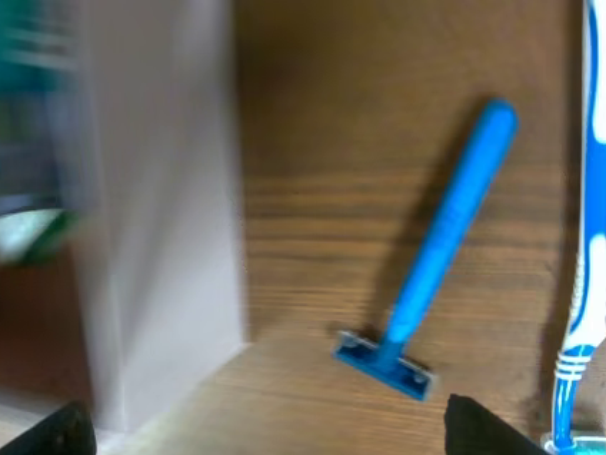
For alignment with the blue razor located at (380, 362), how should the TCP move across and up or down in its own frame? right: 5.0 cm and down: 4.8 cm
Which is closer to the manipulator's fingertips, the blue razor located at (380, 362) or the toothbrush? blue razor
